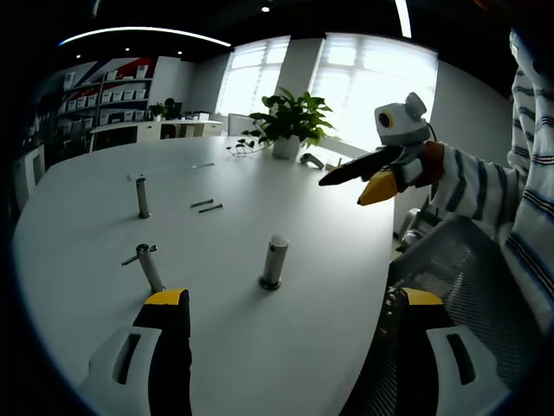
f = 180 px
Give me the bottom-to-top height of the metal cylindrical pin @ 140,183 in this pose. Approximately 65 mm
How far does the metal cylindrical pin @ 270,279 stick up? Approximately 66 mm
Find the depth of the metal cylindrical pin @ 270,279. Approximately 196 mm
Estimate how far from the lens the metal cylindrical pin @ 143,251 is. Approximately 115 mm
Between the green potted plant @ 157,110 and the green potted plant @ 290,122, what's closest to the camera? The green potted plant @ 290,122
